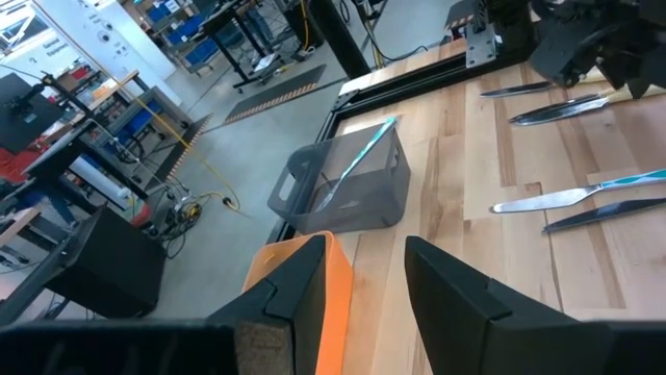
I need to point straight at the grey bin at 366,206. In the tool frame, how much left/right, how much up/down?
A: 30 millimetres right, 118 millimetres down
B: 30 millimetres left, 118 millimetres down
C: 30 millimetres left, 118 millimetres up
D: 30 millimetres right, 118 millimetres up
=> A
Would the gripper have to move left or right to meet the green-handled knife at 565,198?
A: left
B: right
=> B
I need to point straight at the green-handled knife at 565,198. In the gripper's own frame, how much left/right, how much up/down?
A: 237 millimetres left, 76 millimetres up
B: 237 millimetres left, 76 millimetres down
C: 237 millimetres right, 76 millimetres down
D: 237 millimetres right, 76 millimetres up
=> C
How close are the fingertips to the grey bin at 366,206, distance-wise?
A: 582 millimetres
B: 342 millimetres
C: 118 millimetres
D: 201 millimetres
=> B
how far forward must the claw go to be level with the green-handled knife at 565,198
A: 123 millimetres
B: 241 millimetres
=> B
